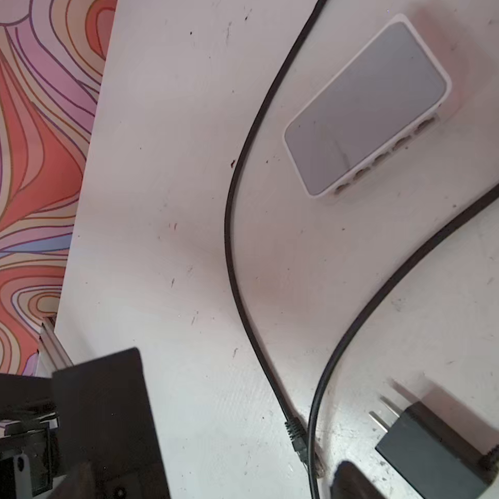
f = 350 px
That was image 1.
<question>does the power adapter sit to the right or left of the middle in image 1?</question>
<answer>Right.</answer>
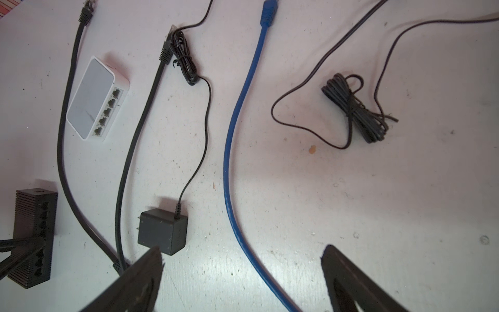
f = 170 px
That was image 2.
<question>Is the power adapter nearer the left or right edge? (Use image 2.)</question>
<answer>Left.</answer>
